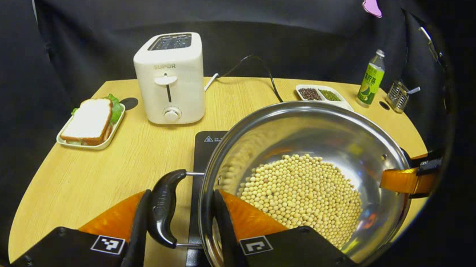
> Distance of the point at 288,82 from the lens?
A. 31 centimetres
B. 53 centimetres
B. 53 centimetres
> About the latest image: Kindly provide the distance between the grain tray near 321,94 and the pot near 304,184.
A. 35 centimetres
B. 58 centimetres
A. 35 centimetres
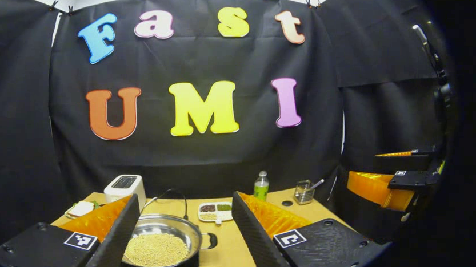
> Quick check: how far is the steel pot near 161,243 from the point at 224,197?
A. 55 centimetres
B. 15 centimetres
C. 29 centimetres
A. 55 centimetres
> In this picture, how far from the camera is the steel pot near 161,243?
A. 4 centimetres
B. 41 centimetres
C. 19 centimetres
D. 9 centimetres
B. 41 centimetres
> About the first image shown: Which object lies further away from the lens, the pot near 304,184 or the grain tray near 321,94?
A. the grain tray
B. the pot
A. the grain tray
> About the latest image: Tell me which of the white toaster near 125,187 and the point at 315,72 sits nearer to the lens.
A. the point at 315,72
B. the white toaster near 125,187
B. the white toaster near 125,187
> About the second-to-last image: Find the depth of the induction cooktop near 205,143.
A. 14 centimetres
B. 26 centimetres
B. 26 centimetres
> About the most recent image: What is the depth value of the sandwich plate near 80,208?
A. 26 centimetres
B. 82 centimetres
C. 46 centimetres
C. 46 centimetres
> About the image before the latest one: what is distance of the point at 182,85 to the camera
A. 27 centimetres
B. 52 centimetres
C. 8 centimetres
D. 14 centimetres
A. 27 centimetres
